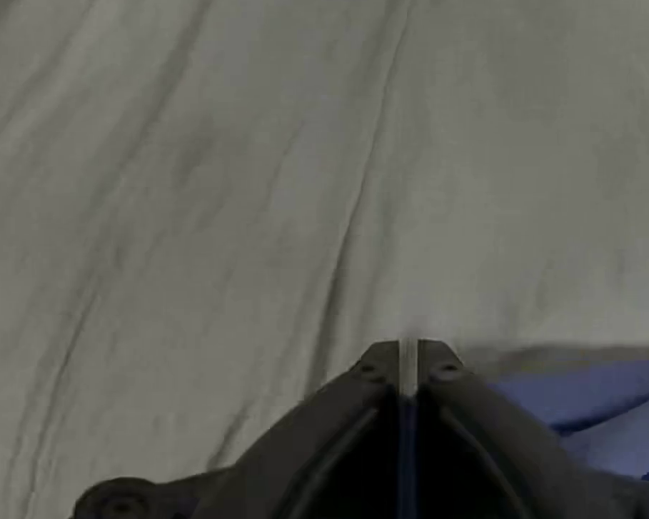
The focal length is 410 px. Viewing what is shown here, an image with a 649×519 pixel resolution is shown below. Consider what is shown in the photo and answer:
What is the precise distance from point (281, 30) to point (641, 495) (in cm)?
24.6

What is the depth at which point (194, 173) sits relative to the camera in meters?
0.183

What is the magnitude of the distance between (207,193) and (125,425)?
108mm

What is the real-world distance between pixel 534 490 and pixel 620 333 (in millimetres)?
133

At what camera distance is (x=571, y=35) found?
0.192m

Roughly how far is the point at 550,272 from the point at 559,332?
0.027 metres

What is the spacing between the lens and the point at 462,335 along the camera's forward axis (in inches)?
6.07

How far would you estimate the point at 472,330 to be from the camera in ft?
0.506

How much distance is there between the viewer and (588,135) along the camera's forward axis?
173 mm

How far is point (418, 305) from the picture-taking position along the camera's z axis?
0.159 metres

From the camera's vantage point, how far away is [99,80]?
8.15 inches

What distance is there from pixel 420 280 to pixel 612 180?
0.113 m

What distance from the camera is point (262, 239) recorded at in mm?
172

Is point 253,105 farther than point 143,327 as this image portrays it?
Yes

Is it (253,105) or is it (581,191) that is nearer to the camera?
(581,191)

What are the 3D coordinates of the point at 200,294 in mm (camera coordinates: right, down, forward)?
(-52, 16, 167)

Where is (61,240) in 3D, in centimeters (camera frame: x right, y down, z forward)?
(-13.2, -0.3, 18.0)

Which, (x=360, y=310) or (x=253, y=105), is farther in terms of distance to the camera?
(x=253, y=105)

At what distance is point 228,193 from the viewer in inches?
7.04

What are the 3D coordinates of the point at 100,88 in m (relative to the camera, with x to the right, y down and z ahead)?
(-0.137, -0.092, 0.205)

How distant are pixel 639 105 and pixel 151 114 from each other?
278mm
